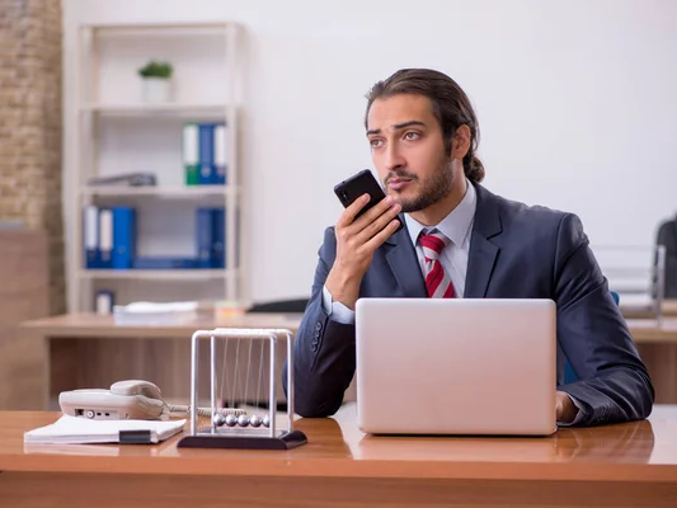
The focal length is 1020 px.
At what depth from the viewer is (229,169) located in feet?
18.3

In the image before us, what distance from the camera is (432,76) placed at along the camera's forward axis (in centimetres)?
225

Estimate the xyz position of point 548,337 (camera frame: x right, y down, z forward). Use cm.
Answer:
(32, 13, 154)

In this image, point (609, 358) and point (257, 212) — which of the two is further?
point (257, 212)

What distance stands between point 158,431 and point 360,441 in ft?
1.05

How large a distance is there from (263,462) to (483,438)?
36cm

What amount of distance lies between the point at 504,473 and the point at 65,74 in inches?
202

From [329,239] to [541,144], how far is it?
3.78 m

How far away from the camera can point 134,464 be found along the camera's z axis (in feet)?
4.94

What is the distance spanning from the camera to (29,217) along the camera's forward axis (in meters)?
5.67

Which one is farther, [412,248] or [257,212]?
[257,212]

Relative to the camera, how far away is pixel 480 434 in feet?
5.31

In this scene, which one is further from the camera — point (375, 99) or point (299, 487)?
point (375, 99)

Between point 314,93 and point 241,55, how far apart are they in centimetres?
48

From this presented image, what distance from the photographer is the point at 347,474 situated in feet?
4.83

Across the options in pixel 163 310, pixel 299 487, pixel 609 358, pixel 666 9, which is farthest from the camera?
pixel 666 9

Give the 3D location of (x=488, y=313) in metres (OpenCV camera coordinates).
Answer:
(0.23, 0.09, 1.54)

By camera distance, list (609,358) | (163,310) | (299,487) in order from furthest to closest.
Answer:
(163,310) > (609,358) > (299,487)

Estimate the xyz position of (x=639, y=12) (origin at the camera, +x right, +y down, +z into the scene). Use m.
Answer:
(1.67, -1.35, 5.67)

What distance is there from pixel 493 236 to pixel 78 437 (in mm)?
961

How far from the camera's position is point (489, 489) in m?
1.51

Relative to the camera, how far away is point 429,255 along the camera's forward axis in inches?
85.3

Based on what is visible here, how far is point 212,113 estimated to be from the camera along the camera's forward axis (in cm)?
586
